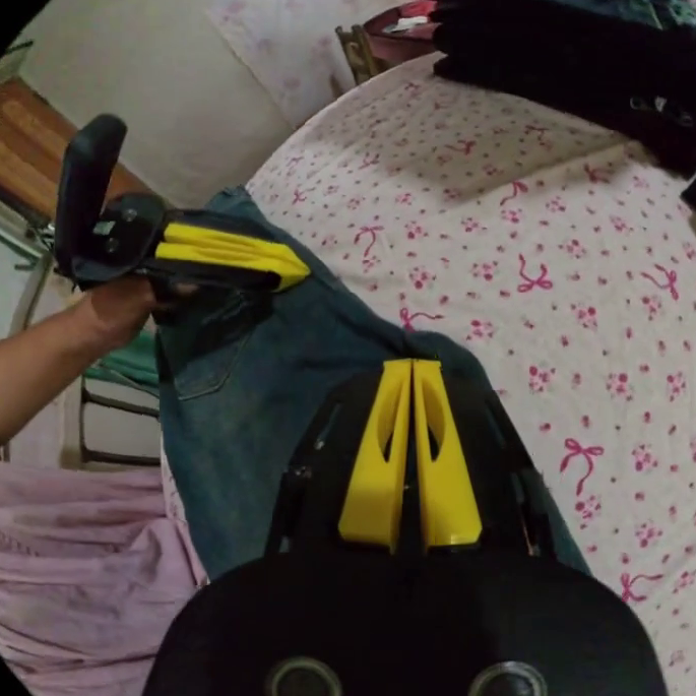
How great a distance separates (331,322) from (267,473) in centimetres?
15.7

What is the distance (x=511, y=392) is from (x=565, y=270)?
0.13m

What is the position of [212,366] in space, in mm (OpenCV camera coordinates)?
(-166, 20, 331)

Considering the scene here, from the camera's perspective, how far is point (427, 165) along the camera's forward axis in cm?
31.8

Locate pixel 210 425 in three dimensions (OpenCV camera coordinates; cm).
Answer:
(-16.2, 8.6, 30.7)

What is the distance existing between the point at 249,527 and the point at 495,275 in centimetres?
34.2

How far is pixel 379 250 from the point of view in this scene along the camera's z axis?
0.30 m

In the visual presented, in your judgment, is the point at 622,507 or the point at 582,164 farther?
the point at 582,164

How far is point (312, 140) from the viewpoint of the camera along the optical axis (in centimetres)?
47.9

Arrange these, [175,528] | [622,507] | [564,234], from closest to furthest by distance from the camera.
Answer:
1. [622,507]
2. [564,234]
3. [175,528]

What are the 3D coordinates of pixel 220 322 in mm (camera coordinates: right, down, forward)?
(-160, -32, 343)

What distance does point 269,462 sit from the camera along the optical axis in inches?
10.16

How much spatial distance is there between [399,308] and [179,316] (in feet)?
1.05

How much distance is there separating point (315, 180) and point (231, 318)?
9.95 inches

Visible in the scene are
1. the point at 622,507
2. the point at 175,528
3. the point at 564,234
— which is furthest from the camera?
the point at 175,528

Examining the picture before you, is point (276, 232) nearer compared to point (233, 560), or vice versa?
point (233, 560)

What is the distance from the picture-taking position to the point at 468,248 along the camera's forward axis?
252 millimetres

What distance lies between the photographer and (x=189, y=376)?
345mm

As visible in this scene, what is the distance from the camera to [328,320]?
0.26 m

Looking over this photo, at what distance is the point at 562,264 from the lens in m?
0.20

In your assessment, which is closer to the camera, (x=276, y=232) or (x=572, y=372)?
(x=572, y=372)

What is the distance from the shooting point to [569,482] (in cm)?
15.0

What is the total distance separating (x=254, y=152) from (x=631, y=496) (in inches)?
98.41
